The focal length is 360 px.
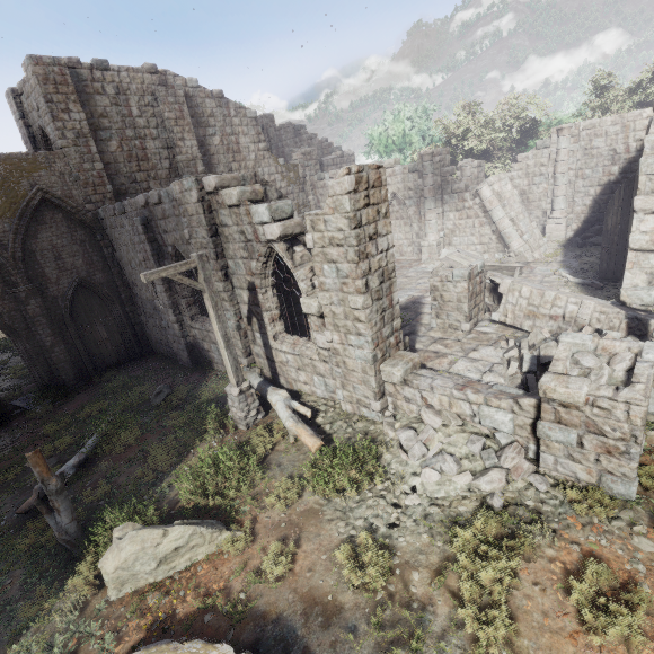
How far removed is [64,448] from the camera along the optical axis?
11352 mm

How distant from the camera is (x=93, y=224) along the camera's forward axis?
1699 cm

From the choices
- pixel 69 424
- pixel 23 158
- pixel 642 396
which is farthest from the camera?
pixel 23 158

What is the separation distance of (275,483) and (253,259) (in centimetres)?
592

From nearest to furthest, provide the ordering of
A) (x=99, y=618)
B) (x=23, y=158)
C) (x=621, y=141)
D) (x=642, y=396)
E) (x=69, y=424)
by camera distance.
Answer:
(x=642, y=396)
(x=99, y=618)
(x=69, y=424)
(x=23, y=158)
(x=621, y=141)

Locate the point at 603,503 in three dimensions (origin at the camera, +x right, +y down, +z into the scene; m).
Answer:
(4.25, 2.71, 5.44)

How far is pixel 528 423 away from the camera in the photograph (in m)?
6.46

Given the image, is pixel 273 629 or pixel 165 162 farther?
pixel 165 162

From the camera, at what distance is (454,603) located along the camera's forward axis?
4.67 meters

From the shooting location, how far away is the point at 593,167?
19.3 metres

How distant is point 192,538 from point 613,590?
20.3 ft

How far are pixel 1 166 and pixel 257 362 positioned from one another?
510 inches

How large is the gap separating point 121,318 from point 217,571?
1578 cm

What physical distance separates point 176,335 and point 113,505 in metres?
8.46

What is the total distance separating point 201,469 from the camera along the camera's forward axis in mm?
8002

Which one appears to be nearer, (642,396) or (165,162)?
(642,396)

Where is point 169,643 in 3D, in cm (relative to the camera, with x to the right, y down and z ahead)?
(-201, 404, 458)

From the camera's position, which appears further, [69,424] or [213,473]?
[69,424]

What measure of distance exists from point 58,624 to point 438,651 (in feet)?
19.3

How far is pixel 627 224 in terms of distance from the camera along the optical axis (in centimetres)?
1283

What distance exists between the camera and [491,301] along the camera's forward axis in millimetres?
12845

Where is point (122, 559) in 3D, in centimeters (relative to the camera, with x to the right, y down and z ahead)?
(-327, 373, 577)

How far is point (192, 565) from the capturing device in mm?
6255
